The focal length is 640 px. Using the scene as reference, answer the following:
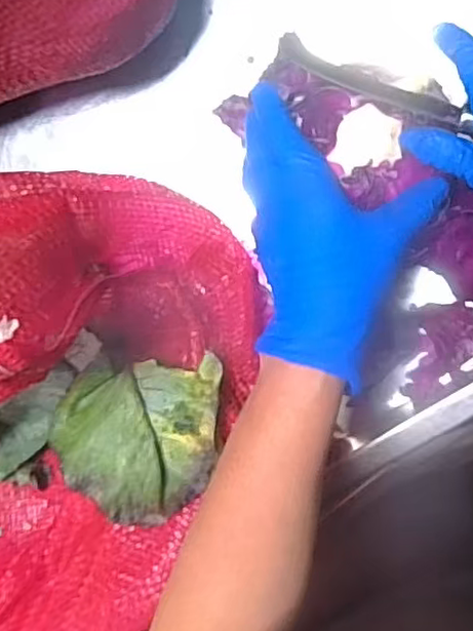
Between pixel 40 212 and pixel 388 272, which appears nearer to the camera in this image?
pixel 388 272

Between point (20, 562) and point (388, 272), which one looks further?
point (20, 562)

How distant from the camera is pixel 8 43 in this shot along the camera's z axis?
16.54 inches

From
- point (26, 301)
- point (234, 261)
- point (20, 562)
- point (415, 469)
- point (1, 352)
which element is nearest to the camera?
point (1, 352)

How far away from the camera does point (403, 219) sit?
352 mm

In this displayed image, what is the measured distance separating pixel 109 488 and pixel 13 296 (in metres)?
0.193

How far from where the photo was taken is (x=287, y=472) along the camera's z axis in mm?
347

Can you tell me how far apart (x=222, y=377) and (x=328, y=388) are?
150mm

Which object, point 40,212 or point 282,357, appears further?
point 40,212

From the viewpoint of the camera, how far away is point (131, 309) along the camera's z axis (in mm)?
505

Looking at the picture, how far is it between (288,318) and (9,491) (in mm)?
372

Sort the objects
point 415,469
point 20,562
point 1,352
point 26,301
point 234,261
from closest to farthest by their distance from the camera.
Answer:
point 1,352, point 26,301, point 415,469, point 234,261, point 20,562

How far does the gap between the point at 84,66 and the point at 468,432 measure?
0.364m

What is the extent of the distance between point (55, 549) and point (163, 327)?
19.8 cm

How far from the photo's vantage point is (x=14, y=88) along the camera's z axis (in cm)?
47.1

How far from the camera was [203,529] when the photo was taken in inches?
14.24

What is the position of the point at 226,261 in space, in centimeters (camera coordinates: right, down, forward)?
(-0.6, -4.2, 48.4)

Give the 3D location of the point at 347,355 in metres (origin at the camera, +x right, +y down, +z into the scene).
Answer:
(0.059, 0.020, 0.339)

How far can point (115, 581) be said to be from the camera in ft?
1.692

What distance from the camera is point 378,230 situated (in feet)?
1.144

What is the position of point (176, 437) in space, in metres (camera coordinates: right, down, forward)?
(-0.041, 0.088, 0.507)

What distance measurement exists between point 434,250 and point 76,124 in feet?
1.033

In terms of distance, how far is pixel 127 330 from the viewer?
51.0 centimetres
